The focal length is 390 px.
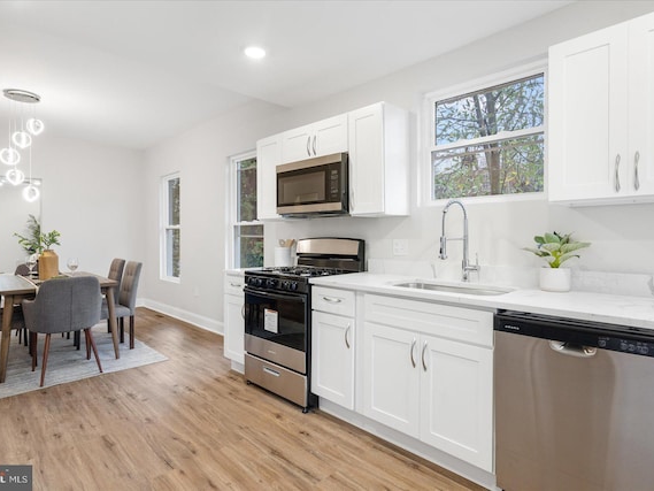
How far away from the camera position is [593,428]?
1522 millimetres

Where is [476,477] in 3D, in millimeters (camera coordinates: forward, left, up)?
(1951, -739, -1150)

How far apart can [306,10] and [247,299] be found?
6.86 feet

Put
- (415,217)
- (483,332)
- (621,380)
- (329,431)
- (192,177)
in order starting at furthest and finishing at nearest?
(192,177) → (415,217) → (329,431) → (483,332) → (621,380)

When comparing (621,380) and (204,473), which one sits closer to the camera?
(621,380)

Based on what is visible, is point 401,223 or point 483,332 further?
point 401,223

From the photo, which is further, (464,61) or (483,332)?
(464,61)

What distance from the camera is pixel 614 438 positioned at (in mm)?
1477

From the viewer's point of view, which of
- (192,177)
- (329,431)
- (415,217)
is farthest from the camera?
(192,177)

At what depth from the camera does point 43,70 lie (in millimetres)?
3422

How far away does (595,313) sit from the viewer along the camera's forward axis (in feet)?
4.99

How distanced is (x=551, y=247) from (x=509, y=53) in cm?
126

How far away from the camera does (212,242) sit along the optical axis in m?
4.99

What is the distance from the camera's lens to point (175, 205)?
6.11 metres

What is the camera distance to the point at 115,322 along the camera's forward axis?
3862 millimetres

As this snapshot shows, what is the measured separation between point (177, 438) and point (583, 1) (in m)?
3.39

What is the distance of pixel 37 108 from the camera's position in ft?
14.8

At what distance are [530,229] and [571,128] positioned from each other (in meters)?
0.65

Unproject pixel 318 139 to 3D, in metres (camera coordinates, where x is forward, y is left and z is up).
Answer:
(3.13, 0.07, 0.85)

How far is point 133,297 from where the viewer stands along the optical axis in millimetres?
4154

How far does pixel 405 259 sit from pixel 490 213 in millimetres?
702

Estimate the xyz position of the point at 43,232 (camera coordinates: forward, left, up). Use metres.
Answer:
(5.72, 4.21, 0.19)

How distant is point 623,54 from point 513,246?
3.61 ft
